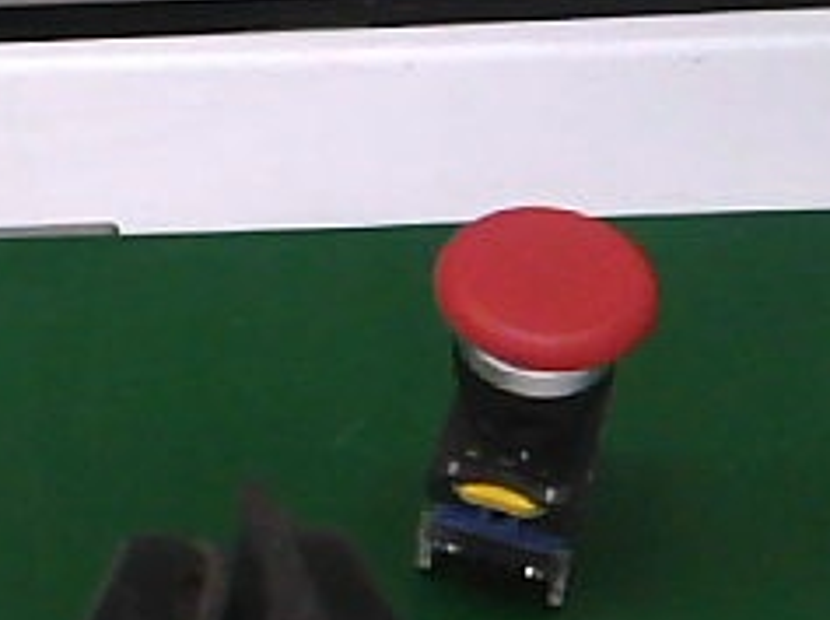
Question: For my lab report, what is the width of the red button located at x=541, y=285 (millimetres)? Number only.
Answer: 39

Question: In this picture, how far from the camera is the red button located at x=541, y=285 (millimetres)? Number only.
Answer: 308

